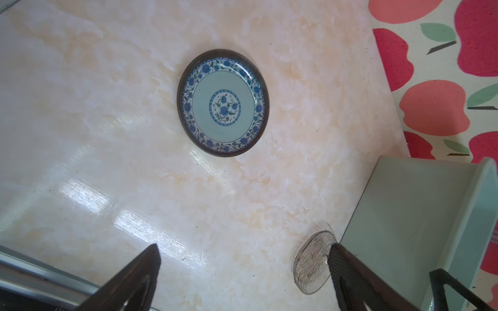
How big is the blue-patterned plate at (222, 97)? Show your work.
Real size ≈ 15.0 cm
Edge pixels: (177, 103), (269, 103)
Size in the image = 269 - 177 = 92 px
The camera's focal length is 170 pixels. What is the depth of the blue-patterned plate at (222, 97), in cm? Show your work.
Depth = focal length × real size / size in the image = 170 × 15.0 / 92 = 27.7 cm
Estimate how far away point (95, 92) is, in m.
0.21
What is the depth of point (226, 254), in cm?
33.1
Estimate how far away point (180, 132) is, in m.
0.27
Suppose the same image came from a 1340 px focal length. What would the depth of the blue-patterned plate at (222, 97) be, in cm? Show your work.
Depth = focal length × real size / size in the image = 1340 × 15.0 / 92 = 218.5 cm
